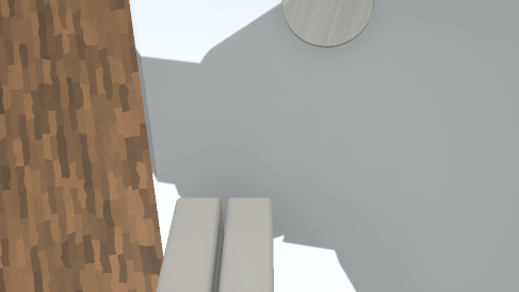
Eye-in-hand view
(1) Is the coin right of the gripper or left of it?
Solution: Right.
(2) How far do I need to slide sideways to line up with pixel (151, 17)? Use meters.
Solution: 0.022 m to the left.
(3) How far left or right of the fingertips is pixel (197, 192)? Use meters.
Solution: 0.008 m to the left.
